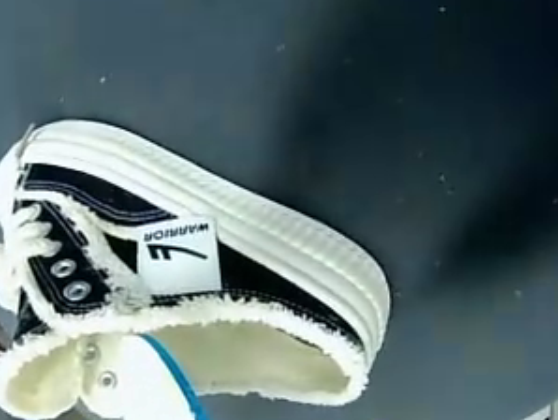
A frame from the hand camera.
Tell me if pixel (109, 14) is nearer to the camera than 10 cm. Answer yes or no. no
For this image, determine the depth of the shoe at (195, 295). Looks like 15.0 cm.
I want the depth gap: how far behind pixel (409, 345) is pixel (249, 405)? 11.8 cm more distance.
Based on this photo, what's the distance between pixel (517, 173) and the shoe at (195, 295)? roughly 13.4 cm
